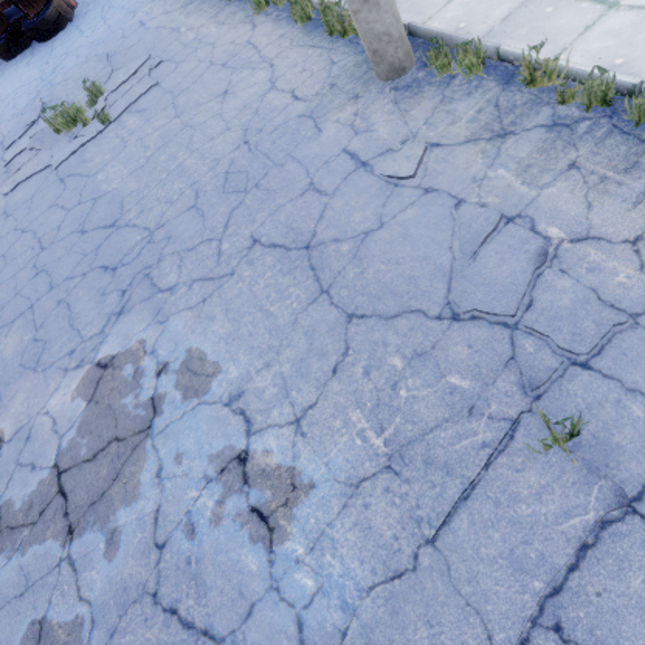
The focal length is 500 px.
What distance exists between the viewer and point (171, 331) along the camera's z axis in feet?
16.5

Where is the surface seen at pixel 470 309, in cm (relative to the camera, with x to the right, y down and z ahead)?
(109, -12, 367)

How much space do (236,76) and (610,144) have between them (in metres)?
5.57

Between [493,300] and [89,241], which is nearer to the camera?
[493,300]

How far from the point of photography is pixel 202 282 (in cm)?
519

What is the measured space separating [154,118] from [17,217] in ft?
9.15

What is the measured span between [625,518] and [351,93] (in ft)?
16.4

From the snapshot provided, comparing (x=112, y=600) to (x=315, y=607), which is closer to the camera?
(x=315, y=607)

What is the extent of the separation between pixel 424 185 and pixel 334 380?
201 cm

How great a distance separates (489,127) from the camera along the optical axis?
4503mm

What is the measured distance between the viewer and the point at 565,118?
4.17 m

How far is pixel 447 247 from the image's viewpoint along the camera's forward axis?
160 inches

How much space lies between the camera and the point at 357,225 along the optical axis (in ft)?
15.2

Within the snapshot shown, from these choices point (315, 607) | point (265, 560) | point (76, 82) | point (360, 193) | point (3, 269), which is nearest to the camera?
point (315, 607)

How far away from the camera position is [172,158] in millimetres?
6813

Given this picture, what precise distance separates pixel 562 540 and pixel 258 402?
2.29 metres

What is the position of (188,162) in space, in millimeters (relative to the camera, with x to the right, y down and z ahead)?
(-1845, -2230, 6582)

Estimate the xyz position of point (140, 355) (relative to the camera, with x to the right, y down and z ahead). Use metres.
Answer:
(-1.82, 0.30, 5.04)

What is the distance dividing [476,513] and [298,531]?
118 centimetres

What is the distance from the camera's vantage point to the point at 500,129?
14.5 ft

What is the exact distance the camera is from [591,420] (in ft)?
9.98

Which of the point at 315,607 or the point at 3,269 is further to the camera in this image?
the point at 3,269

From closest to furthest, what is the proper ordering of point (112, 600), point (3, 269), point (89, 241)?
point (112, 600)
point (89, 241)
point (3, 269)
